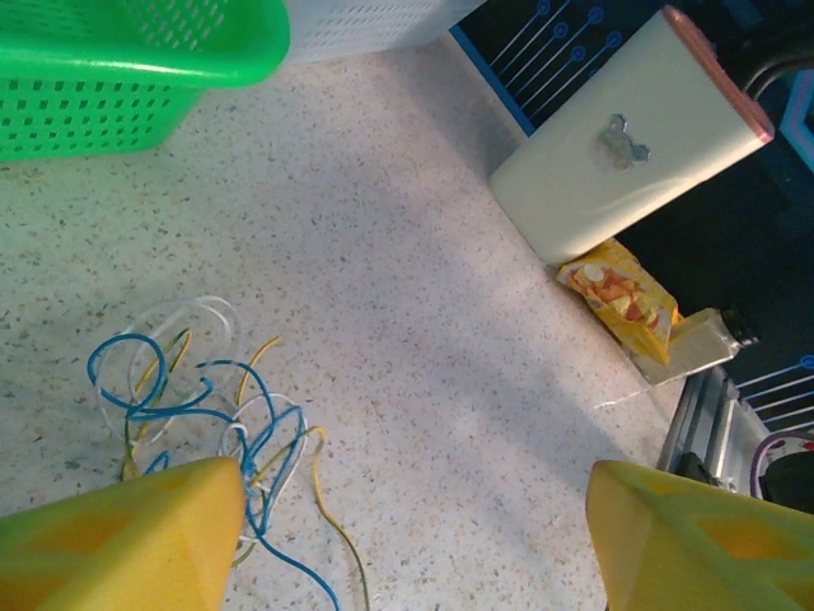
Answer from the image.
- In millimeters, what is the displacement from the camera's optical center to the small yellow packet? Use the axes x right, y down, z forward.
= (216, 1, 468)
